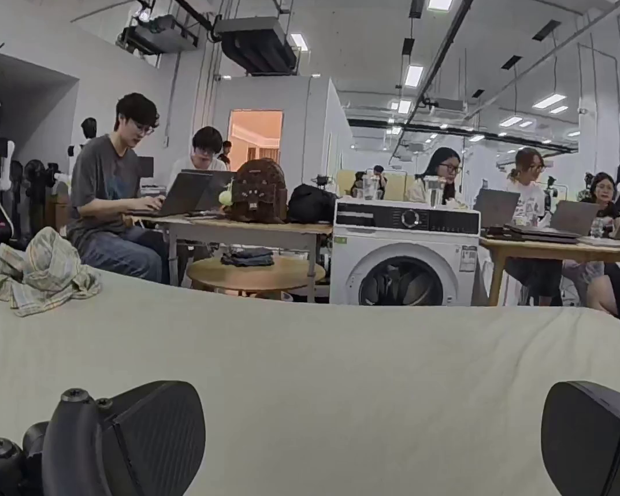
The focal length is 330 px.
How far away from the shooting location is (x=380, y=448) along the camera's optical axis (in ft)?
1.155

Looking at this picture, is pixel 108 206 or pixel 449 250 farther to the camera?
pixel 108 206

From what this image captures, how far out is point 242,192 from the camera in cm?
132.5

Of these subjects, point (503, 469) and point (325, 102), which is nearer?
point (503, 469)

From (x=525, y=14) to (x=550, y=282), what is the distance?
6.256 metres

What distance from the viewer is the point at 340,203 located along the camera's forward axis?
126.3cm

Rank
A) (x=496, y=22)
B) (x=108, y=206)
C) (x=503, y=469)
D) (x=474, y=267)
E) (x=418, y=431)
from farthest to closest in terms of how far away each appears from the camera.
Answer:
(x=496, y=22) > (x=108, y=206) > (x=474, y=267) > (x=418, y=431) > (x=503, y=469)

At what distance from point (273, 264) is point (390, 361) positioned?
1420mm

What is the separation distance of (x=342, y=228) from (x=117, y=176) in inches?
49.26

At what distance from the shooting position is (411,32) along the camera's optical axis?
561.6 centimetres

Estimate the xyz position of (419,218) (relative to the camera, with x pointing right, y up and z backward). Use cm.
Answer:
(41.4, 11.2, -119.8)

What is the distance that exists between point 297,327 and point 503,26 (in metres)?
7.603

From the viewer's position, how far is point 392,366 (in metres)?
0.560

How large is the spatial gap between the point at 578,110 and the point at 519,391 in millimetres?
7515

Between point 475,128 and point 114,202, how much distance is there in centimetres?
773.7

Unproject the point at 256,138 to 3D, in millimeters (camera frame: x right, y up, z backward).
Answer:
(-1055, 2045, -6000)

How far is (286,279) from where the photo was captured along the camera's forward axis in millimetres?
1653

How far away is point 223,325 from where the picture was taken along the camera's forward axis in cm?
73.0

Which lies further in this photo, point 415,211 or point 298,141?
point 298,141

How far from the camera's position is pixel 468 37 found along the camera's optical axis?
5685 mm

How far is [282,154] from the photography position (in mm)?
5980

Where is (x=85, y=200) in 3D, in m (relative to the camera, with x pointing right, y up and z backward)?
(-1.098, 0.206, -1.370)

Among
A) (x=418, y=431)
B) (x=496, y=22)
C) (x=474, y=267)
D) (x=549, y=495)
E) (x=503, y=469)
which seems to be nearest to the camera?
(x=549, y=495)
